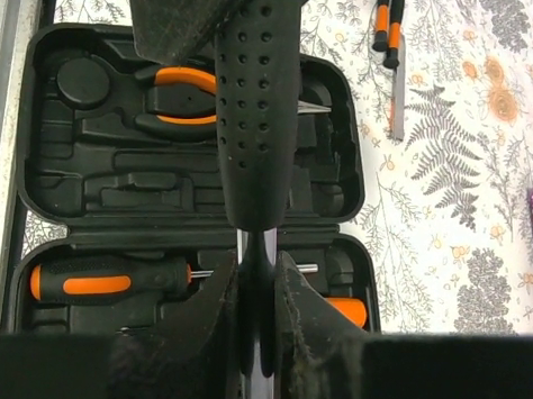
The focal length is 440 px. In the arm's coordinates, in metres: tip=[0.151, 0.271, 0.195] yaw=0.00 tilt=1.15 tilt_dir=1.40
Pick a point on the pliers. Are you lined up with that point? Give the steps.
Pliers: at (180, 109)
Where the gripper would land if it went straight down: (167, 290)
Gap right in the picture ≈ -0.001 m
Gap up in the picture ≈ 0.132 m
Picture right, in the arm's axes = (cos(yaw), sin(yaw)) = (cos(0.00), sin(0.00)) = (1.000, 0.000)
Picture up, in the arm's axes = (-sin(yaw), cos(yaw)) = (0.000, 1.000)
Move = gap right · picture right + gap up · picture up = -0.001 · (1.000, 0.000) + 0.132 · (0.000, 1.000) = (-0.001, 0.132) m
Target = tip + move = (0.151, 0.271) + (-0.001, 0.132) = (0.150, 0.403) m
Length of the move = √((-0.001)² + 0.132²) = 0.132 m
Lined up (within 0.02 m)? 0.132 ≥ 0.02, so no
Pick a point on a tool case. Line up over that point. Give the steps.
Tool case: at (137, 195)
Where the gripper would land if it went straight down: (167, 290)
Gap right in the picture ≈ -0.027 m
Gap up in the picture ≈ 0.064 m
Picture right, in the arm's axes = (cos(yaw), sin(yaw)) = (cos(0.00), sin(0.00)) = (1.000, 0.000)
Picture up, in the arm's axes = (-sin(yaw), cos(yaw)) = (0.000, 1.000)
Move = gap right · picture right + gap up · picture up = -0.027 · (1.000, 0.000) + 0.064 · (0.000, 1.000) = (-0.027, 0.064) m
Target = tip + move = (0.151, 0.271) + (-0.027, 0.064) = (0.124, 0.335) m
Length of the move = √((-0.027)² + 0.064²) = 0.069 m
Already lined up (within 0.02 m)? 0.069 ≥ 0.02, so no
